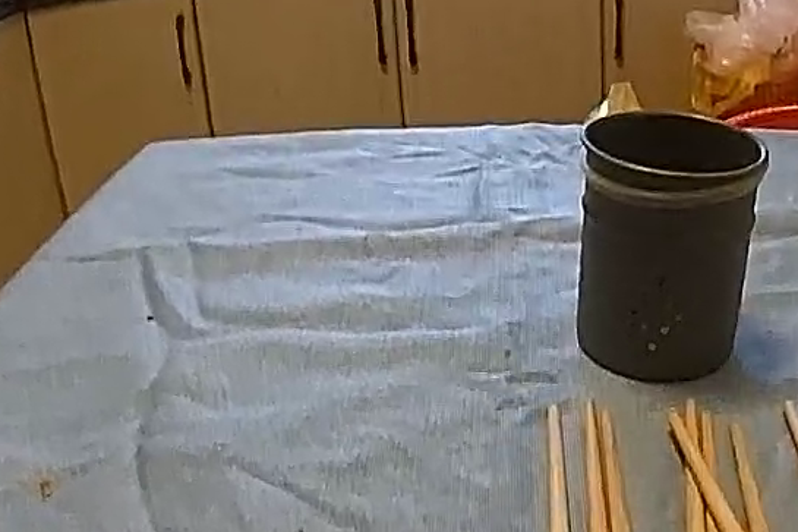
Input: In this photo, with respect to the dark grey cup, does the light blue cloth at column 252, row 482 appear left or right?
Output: Left.
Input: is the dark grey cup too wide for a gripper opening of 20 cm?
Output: Nope.
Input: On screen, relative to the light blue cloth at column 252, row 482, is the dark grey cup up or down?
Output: Up.
